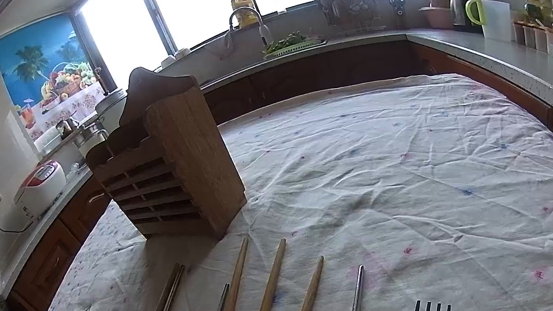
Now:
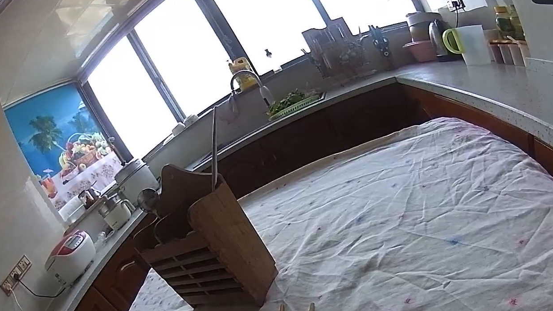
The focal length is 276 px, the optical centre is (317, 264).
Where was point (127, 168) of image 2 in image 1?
[109, 98]
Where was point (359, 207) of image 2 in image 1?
[353, 140]
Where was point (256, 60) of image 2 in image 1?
[260, 1]
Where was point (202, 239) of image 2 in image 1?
[158, 147]
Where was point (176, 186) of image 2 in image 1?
[143, 92]
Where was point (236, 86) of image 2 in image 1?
[236, 23]
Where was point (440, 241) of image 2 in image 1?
[450, 188]
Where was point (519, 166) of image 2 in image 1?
[540, 134]
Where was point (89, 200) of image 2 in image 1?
[67, 130]
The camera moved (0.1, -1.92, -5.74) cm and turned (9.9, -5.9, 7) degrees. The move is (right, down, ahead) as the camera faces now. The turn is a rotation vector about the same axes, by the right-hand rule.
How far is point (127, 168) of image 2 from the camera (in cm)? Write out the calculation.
In image 1: (109, 98)
Lens distortion: too large to triangulate
Depth by eye ≈ 147.9 cm
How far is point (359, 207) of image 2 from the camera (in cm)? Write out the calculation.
In image 1: (353, 140)
Lens distortion: too large to triangulate
Depth by eye ≈ 36.8 cm
